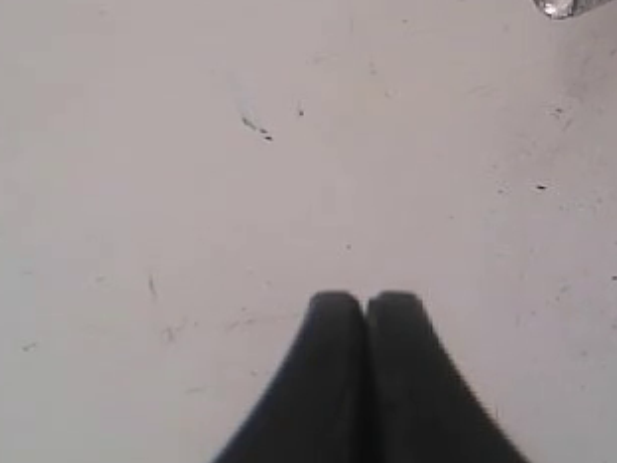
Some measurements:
**Question:** What's the distance from my viewpoint to the spot at pixel (370, 249)? Roughly is fine. Tell me briefly.
**Answer:** Around 0.29 metres.

**Question:** Tell me how far into the scene the spot at pixel (68, 402) sits, measured from the camera. Roughly is fine. Tell me briefly.
**Answer:** Estimated at 0.25 metres.

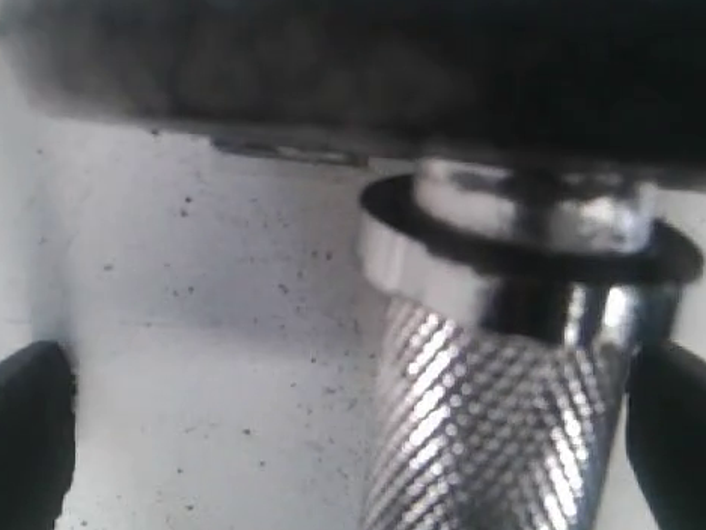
**Question:** What's the distance from my viewpoint to the spot at pixel (563, 466)? Roughly is fine. Tell me briefly.
**Answer:** Around 0.08 metres.

**Question:** Tell me how far into the scene the spot at pixel (453, 187) sits, measured from the camera. Roughly is fine. Tell me briefly.
**Answer:** Estimated at 0.07 metres.

